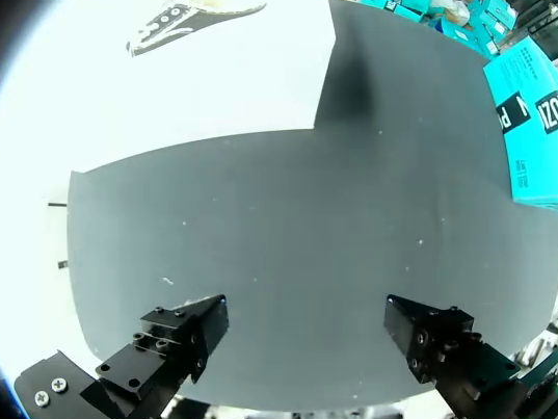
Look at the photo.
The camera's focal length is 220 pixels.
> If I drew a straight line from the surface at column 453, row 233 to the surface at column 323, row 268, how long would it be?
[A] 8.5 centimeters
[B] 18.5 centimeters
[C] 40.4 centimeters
[B]
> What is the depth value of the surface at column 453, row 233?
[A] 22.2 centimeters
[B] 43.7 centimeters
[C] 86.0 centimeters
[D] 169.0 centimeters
[A]
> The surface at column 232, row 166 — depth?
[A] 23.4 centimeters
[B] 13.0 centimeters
[A]
